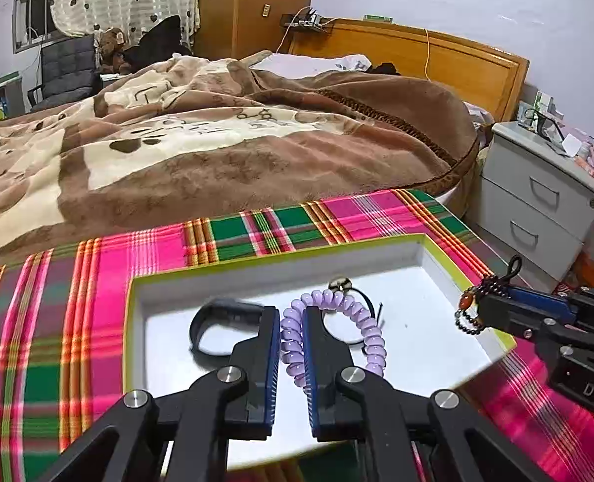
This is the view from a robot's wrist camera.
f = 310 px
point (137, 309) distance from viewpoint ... 21.2 centimetres
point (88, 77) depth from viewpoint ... 151.9 centimetres
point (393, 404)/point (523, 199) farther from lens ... point (523, 199)
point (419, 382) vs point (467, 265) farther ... point (467, 265)
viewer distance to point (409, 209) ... 39.6 centimetres
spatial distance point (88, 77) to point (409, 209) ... 225.0 centimetres
